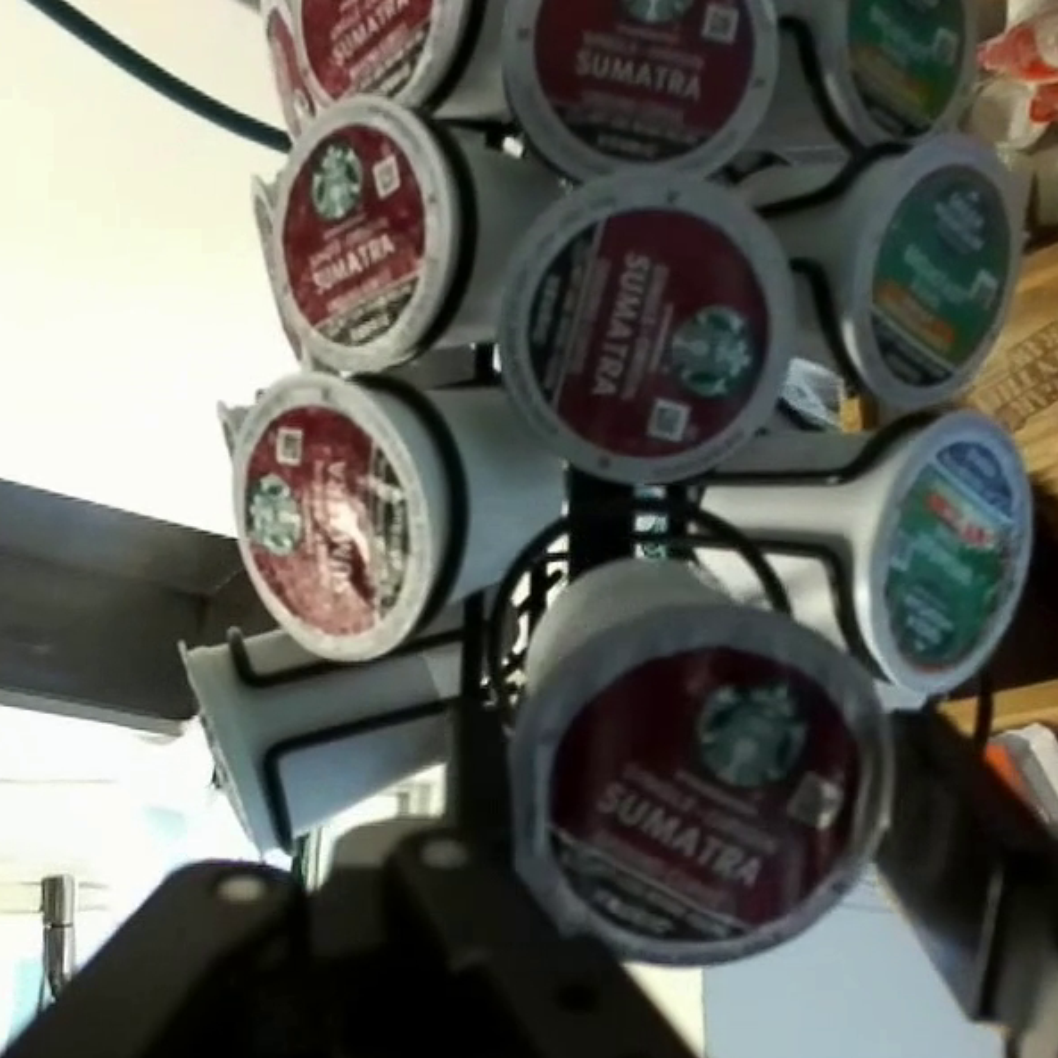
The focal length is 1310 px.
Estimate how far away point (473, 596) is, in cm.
23.1
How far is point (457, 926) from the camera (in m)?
0.109
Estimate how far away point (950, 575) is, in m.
0.230
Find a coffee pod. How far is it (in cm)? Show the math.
Pixel: (678, 784)
Endpoints: (517, 705), (869, 859)
Apparent span = √((869 - 517)² + (859 - 705)²) = 384 px
True span ≈ 4.7 cm
Depth = focal length · true span / apparent span = 1310 · 4.7 / 384 = 16.0 cm
